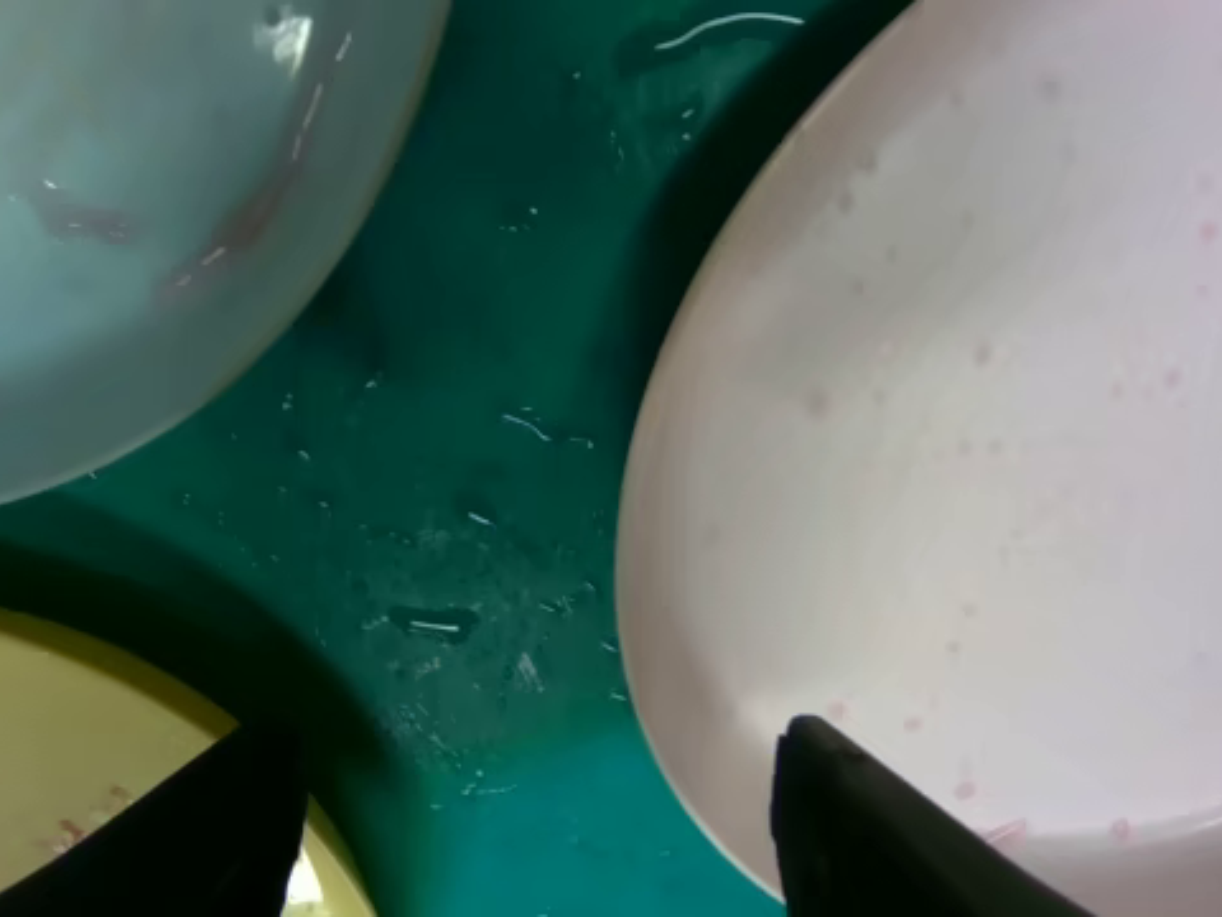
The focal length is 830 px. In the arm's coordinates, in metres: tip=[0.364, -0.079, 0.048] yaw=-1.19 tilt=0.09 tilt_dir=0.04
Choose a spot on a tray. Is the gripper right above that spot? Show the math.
Tray: at (462, 459)
Going straight down, the gripper lands at: (526, 548)
Offset right in the picture ≈ -0.010 m
Offset up in the picture ≈ 0.017 m
Picture right, in the arm's axes = (cos(yaw), sin(yaw)) = (cos(-1.19), sin(-1.19)) = (0.372, -0.928)
Picture up, in the arm's axes = (-sin(yaw), cos(yaw)) = (0.928, 0.372)
Move = offset right * picture right + offset up * picture up = -0.010 * (0.372, -0.928) + 0.017 * (0.928, 0.372) = (0.012, 0.016) m
Goal = tip + move = (0.364, -0.079) + (0.012, 0.016) = (0.376, -0.063) m
Distance to move = sqrt(0.012^2 + 0.016^2) = 0.02000 m
Lined up (within 0.02 m)? 0.02000 >= 0.02, so no
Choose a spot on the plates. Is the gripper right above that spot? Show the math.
Plates: at (996, 383)
Going straight down, the gripper lands at: (526, 548)
Offset right in the picture ≈ 0.075 m
Offset up in the picture ≈ 0.031 m
Picture right, in the arm's axes = (cos(yaw), sin(yaw)) = (cos(-1.19), sin(-1.19)) = (0.372, -0.928)
Picture up, in the arm's axes = (-sin(yaw), cos(yaw)) = (0.928, 0.372)
Move = offset right * picture right + offset up * picture up = 0.075 * (0.372, -0.928) + 0.031 * (0.928, 0.372) = (0.057, -0.058) m
Goal = tip + move = (0.364, -0.079) + (0.057, -0.058) = (0.421, -0.137) m
Distance to move = sqrt(0.057^2 + (-0.058)^2) = 0.081 m
Lined up (within 0.02 m)? 0.081 >= 0.02, so no
